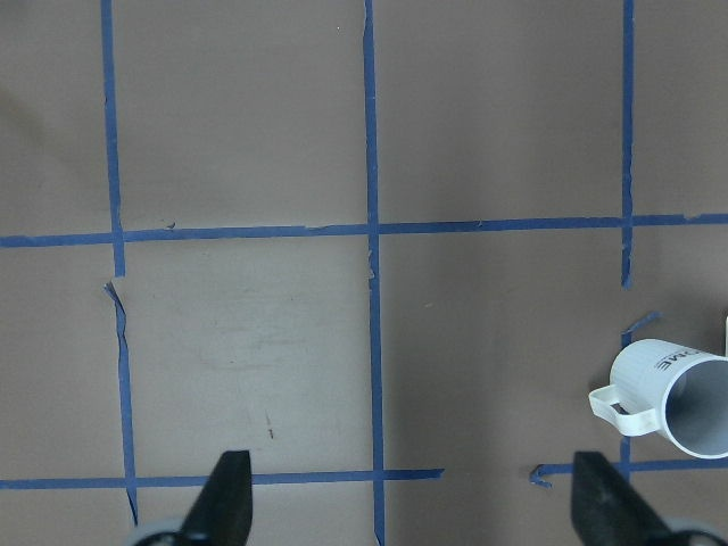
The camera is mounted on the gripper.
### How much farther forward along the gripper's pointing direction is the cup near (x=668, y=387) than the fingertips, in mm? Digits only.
250

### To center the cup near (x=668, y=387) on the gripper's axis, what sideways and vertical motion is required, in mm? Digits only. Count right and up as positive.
[+222, -59]

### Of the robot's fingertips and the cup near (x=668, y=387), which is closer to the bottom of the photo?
the robot's fingertips

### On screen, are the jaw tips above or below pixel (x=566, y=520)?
above

